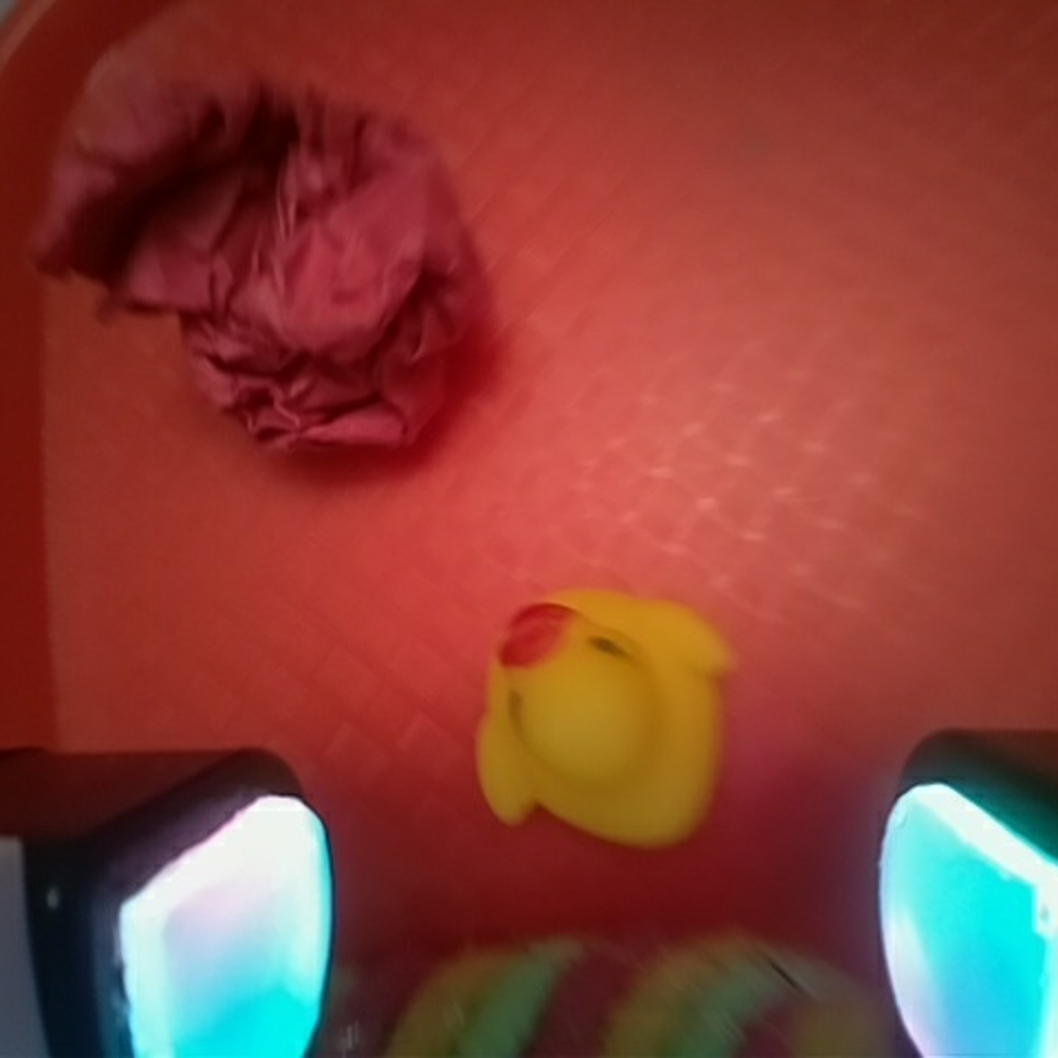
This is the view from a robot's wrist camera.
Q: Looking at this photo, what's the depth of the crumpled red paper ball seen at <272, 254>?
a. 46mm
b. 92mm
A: b. 92mm
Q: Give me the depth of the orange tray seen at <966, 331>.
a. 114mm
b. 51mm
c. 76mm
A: a. 114mm
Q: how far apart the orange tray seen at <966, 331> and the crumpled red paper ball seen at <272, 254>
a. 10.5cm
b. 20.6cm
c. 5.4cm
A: a. 10.5cm
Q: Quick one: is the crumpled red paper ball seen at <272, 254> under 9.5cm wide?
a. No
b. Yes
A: b. Yes
